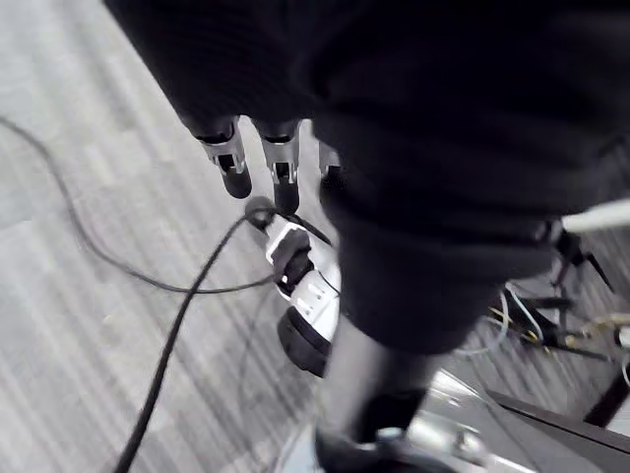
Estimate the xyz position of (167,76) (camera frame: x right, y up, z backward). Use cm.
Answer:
(-3.3, 3.6, -6.2)

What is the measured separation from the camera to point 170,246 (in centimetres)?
51.6

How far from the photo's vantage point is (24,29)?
18.93 inches

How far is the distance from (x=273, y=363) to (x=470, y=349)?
1.473ft

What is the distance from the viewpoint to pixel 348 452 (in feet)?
0.478

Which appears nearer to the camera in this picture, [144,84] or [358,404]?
[358,404]

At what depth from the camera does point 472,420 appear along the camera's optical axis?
197 mm

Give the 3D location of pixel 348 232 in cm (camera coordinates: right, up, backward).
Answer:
(0.7, 0.4, -7.6)

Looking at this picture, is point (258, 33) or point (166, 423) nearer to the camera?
point (258, 33)

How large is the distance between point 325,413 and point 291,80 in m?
0.143

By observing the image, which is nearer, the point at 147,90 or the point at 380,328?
the point at 380,328

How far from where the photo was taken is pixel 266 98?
0.061 m

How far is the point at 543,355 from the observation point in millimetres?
751

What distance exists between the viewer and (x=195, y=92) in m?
0.064

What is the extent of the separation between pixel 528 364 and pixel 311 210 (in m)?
0.650

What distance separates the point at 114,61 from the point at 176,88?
63.8 cm

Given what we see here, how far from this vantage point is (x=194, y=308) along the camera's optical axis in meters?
0.516
